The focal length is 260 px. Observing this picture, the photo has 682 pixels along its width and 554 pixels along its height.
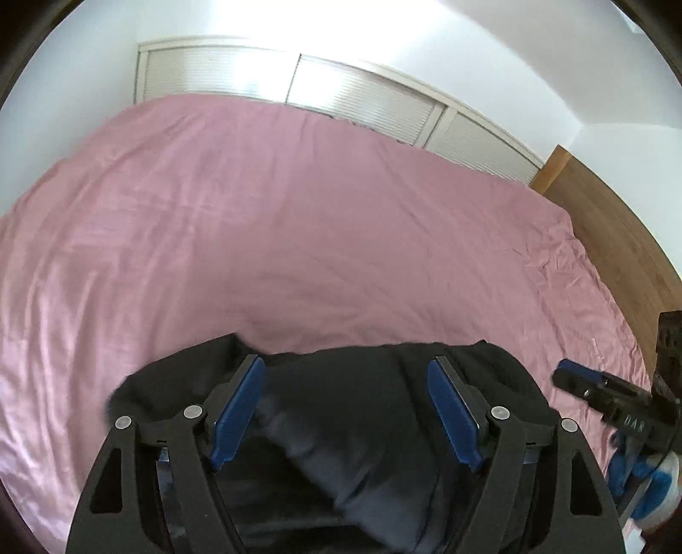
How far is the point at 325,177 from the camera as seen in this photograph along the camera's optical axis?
0.508 m

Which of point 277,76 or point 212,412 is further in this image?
point 277,76

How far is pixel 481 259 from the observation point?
1.742ft

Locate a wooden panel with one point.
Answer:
[614, 230]

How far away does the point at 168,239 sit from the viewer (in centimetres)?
29.2

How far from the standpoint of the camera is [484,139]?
0.997 metres

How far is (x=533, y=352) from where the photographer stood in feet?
1.383

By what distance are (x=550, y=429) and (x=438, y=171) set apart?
82.2 cm

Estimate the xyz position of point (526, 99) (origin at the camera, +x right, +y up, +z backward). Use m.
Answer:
(0.855, 0.898, -0.776)

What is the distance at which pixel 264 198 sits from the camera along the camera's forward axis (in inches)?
15.96

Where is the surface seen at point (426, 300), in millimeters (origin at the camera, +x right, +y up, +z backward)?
(127, -17, -401)

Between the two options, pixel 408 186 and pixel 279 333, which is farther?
pixel 408 186

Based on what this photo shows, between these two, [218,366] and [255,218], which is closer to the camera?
[218,366]

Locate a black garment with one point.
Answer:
(341, 409)

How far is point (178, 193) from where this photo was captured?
346mm

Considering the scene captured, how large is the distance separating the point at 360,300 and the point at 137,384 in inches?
11.20

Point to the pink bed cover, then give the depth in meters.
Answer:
(298,221), 0.400 meters

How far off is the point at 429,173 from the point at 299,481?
77.7 centimetres

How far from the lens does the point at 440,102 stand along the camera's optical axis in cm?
87.2

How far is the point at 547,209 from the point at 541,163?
0.555 m
